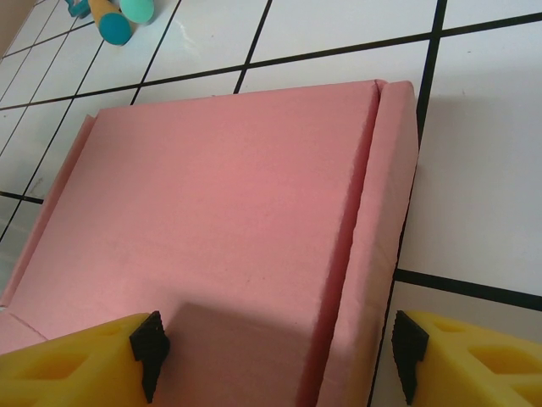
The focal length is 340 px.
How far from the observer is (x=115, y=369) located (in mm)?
67

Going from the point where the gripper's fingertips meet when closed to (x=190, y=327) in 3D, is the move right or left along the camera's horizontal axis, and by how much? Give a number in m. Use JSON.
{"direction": "left", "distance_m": 0.024}

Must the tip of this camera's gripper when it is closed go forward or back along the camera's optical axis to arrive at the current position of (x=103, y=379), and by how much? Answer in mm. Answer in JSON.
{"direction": "back", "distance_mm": 30}

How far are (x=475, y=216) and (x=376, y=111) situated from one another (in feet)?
0.158

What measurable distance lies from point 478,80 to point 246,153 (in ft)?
0.292

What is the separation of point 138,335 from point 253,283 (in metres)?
0.030

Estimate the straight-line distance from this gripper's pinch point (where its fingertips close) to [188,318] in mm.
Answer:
25

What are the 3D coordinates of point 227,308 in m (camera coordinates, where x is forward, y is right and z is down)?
(0.088, -0.011, 0.027)

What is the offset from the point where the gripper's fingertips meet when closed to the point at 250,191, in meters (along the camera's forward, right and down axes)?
(0.005, -0.008, -0.039)

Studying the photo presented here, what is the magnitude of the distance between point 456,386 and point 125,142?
14.1 cm

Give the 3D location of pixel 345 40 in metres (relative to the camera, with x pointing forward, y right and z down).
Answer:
(0.160, 0.036, -0.080)

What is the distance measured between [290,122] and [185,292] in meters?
0.059

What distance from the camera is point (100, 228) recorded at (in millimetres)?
130

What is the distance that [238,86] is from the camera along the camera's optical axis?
0.617 feet

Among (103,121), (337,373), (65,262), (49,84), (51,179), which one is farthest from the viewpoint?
(49,84)

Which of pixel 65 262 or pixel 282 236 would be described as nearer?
pixel 282 236

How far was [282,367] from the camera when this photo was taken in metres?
0.074

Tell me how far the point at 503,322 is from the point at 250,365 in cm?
7.0

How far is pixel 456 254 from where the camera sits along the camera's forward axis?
10.3 centimetres

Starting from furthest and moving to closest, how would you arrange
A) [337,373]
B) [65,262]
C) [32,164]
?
1. [32,164]
2. [65,262]
3. [337,373]

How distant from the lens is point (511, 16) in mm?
123

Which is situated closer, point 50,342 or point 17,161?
point 50,342

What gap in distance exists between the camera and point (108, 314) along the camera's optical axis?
0.110 metres

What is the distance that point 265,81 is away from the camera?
0.585 feet

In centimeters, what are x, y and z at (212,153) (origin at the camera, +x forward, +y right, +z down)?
(11.3, -2.0, -1.8)

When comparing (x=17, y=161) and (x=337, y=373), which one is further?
(x=17, y=161)

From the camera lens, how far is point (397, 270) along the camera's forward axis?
0.359ft
